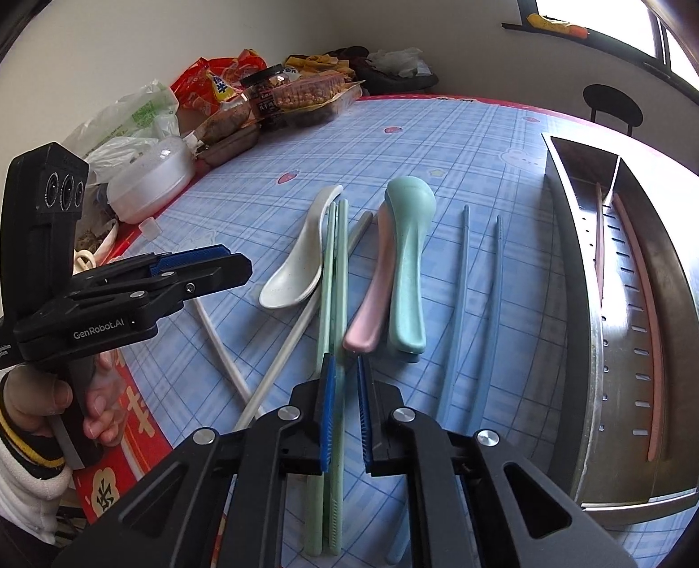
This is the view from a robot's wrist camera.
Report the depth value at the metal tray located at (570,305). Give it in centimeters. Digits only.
11.5
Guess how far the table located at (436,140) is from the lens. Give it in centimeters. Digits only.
28.7
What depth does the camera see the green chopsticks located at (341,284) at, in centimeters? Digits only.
16.2
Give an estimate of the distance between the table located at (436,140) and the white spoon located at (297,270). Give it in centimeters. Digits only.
23.9
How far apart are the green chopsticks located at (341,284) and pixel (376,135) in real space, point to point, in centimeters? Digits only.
26.8
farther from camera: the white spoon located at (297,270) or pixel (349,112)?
pixel (349,112)
